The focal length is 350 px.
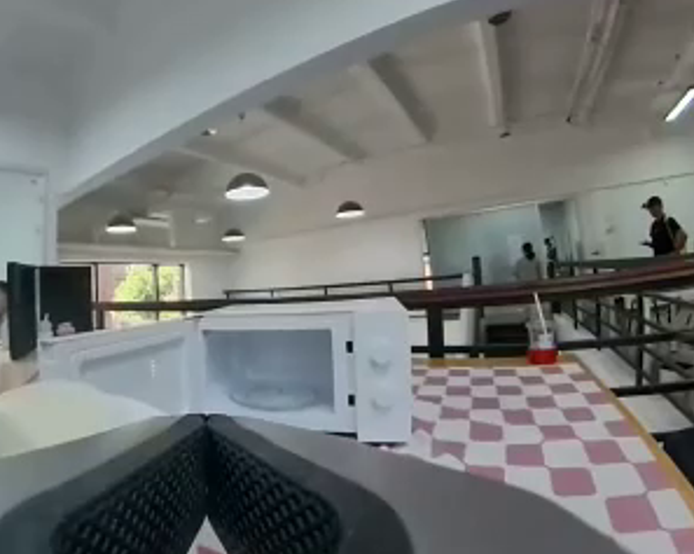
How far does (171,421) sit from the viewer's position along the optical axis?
3.58 inches

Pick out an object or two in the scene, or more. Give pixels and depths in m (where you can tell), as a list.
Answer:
- microwave (283, 365): 0.899 m
- dish (36, 421)

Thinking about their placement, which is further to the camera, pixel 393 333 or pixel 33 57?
pixel 33 57

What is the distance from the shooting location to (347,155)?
532.9cm

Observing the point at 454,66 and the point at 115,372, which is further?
the point at 454,66

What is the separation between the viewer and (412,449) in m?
0.649

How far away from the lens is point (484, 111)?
16.824ft

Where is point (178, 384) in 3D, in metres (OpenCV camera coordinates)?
(-0.329, 0.232, 0.660)

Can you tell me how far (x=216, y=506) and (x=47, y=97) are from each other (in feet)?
13.590

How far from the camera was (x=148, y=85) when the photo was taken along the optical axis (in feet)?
6.805

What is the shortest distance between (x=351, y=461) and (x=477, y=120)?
240.97 inches

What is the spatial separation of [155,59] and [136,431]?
285.8cm

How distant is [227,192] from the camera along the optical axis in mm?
3621

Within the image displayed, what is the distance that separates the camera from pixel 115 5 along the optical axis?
2.104 metres

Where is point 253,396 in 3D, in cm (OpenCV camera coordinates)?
(-20.5, 28.5, 80.5)

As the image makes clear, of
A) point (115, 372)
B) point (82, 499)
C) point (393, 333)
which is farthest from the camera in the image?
point (393, 333)

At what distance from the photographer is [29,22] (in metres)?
1.717

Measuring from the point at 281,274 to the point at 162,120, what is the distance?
3742 millimetres
